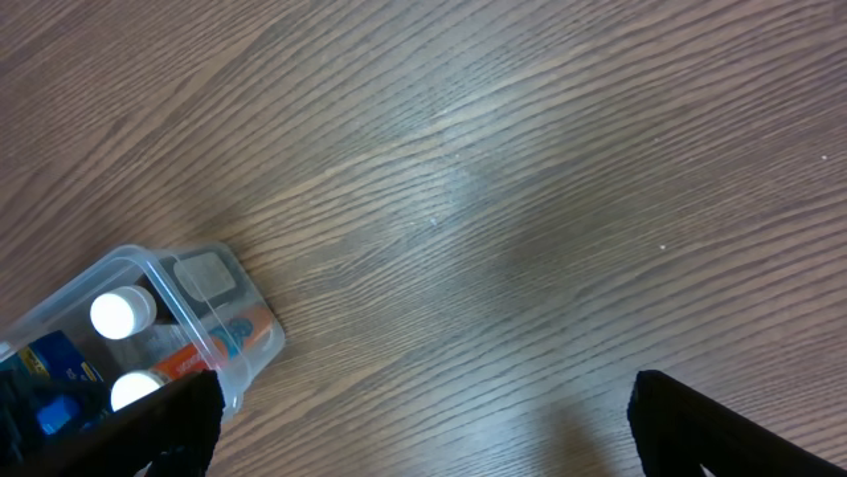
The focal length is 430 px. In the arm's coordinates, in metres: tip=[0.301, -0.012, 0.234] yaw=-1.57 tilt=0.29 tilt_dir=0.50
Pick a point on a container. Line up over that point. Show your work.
Container: pixel (199, 278)
Spot straight below the gripper: (465, 227)
Error right in the picture ≈ -0.189 m
Error up in the picture ≈ -0.035 m
Picture right, in the arm's axes = (cos(yaw), sin(yaw)) = (cos(-1.57), sin(-1.57)) = (0.001, -1.000)
Picture up, in the arm's axes = (-sin(yaw), cos(yaw)) = (1.000, 0.001)
Move = error right × picture right + error up × picture up = -0.189 × (0.001, -1.000) + (-0.035) × (1.000, 0.001) = (-0.035, 0.189) m
New position = tip + move = (0.301, -0.012) + (-0.035, 0.189) = (0.266, 0.177) m
Distance to move = √((-0.035)² + 0.189²) = 0.192 m
Lined up to begin with (within 0.02 m)? 0.192 ≥ 0.02, so no
